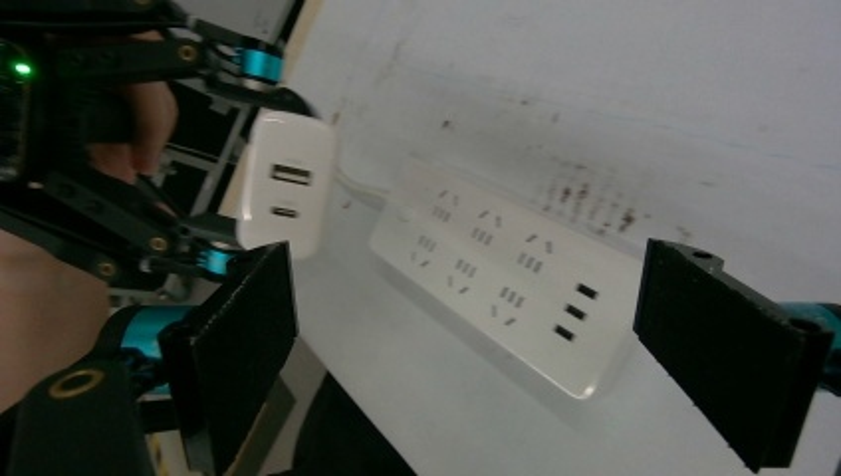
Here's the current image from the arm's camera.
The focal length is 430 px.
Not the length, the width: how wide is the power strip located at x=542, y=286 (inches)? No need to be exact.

3

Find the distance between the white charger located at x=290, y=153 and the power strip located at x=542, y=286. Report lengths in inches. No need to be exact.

7

